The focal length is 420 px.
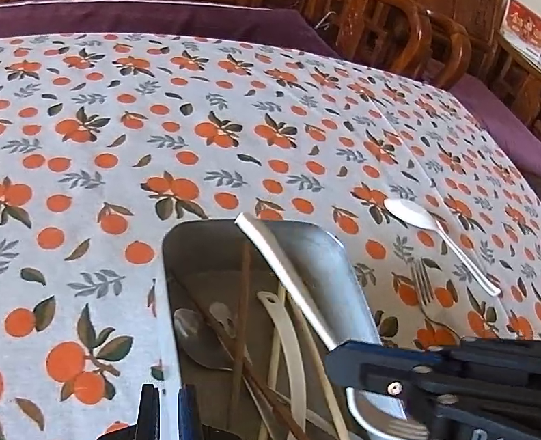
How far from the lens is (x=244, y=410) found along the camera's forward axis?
0.233 metres

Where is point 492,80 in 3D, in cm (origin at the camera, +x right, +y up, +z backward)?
(93.1, 59.2, -149.1)

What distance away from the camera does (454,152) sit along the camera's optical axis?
1.966 feet

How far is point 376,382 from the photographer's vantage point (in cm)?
16.9

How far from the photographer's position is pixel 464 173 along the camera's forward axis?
56.4 cm

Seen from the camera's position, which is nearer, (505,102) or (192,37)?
(192,37)

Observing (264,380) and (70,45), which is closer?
(264,380)

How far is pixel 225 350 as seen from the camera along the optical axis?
25.6 centimetres

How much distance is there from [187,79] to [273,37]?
0.609 meters

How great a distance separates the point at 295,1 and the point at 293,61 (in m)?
0.734

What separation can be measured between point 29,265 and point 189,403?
0.212 m

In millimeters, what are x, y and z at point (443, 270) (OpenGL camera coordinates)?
(173, -43, -389)

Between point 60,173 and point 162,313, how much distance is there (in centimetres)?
19.2

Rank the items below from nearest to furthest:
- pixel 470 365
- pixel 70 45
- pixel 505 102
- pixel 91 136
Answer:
pixel 470 365 < pixel 91 136 < pixel 70 45 < pixel 505 102

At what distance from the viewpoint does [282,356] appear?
267mm

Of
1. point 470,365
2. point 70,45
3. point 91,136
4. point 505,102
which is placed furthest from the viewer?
point 505,102

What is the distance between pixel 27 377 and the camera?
7.98 inches

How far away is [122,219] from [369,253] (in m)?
0.213

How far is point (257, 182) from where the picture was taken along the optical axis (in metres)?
0.388

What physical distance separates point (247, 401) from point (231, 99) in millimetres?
359

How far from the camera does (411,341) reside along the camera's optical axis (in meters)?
0.317

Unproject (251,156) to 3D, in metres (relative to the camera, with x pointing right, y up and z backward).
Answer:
(-0.018, 0.063, -0.415)

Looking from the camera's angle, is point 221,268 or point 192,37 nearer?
point 221,268
